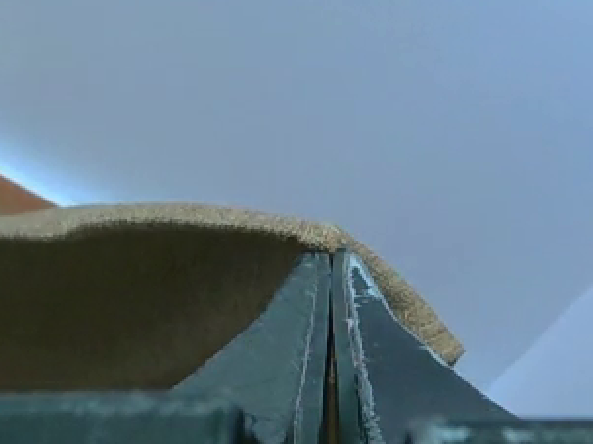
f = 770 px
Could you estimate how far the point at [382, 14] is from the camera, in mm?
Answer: 723 millimeters.
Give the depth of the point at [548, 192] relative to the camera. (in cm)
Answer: Roughly 78.5 centimeters.
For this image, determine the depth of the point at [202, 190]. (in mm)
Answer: 893 millimeters or so.
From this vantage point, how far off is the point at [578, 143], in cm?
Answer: The camera is 74.8 centimeters from the point at [578, 143].
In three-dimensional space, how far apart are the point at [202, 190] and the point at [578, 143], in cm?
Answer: Straight line: 41.6 centimeters.
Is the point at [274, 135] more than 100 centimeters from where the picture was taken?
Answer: no
